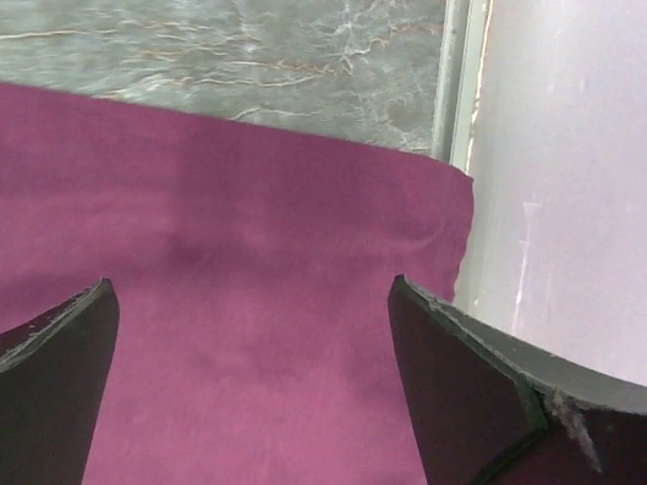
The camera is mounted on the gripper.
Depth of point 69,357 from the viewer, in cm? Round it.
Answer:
11
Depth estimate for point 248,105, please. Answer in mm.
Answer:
194
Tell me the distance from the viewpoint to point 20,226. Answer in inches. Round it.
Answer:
7
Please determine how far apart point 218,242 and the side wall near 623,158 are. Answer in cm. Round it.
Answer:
15
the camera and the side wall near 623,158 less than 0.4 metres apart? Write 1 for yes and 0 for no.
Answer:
1
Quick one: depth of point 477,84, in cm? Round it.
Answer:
23
